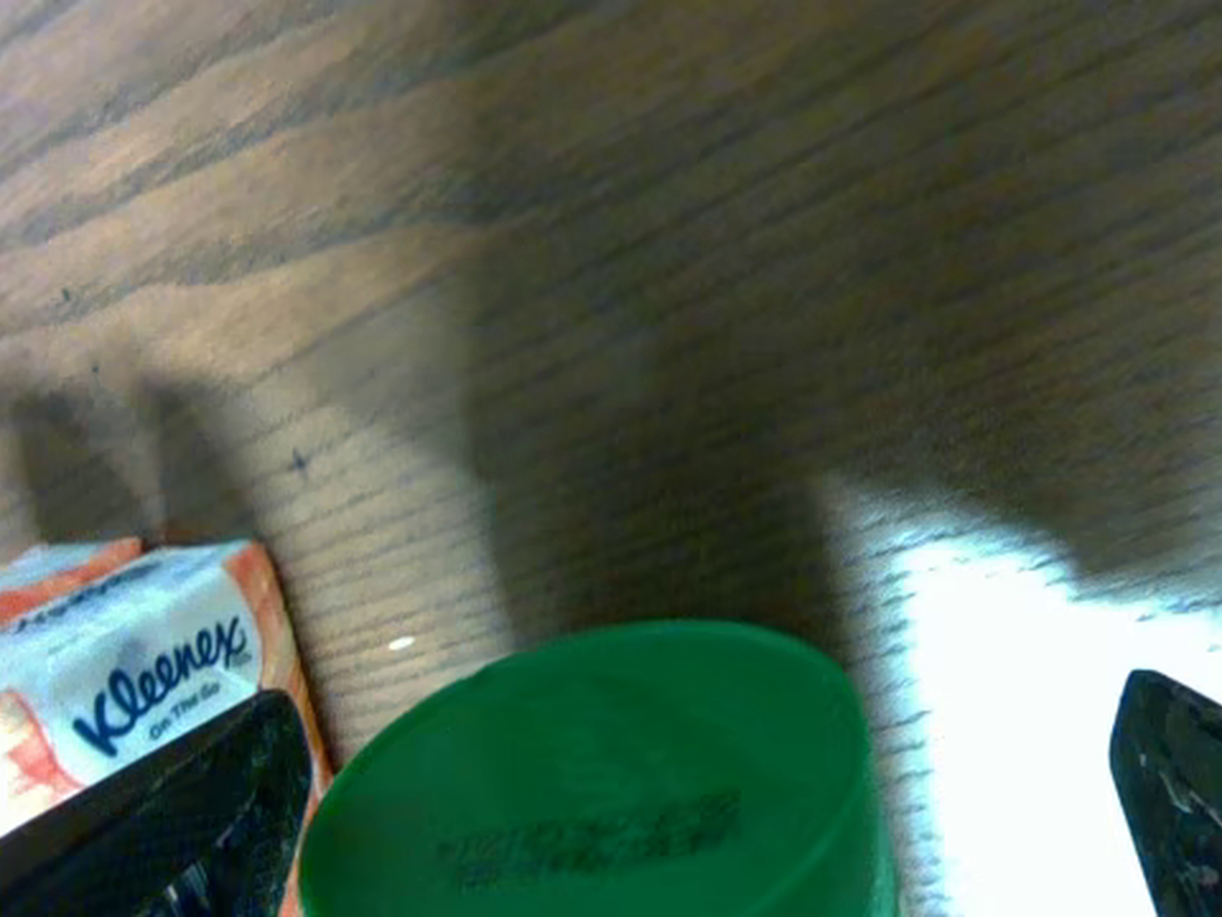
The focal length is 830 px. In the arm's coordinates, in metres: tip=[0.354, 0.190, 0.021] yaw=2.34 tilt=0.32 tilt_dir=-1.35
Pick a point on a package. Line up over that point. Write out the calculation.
Package: pixel (75, 658)
Spot straight below the gripper: (690, 758)
Error right in the image ≈ -0.084 m
Error up in the image ≈ 0.004 m
Image right, in the arm's axes = (cos(yaw), sin(yaw)) = (cos(2.34), sin(2.34)) = (-0.696, 0.718)
Image up, in the arm's axes = (-sin(yaw), cos(yaw)) = (-0.718, -0.696)
Move = error right * image right + error up * image up = -0.084 * (-0.696, 0.718) + 0.004 * (-0.718, -0.696) = (0.056, -0.063) m
New position = tip + move = (0.354, 0.190) + (0.056, -0.063) = (0.410, 0.127) m
Length of the move = sqrt(0.056^2 + (-0.063)^2) = 0.084 m
Lined up before the move (within 0.02 m)? 0.084 >= 0.02, so no
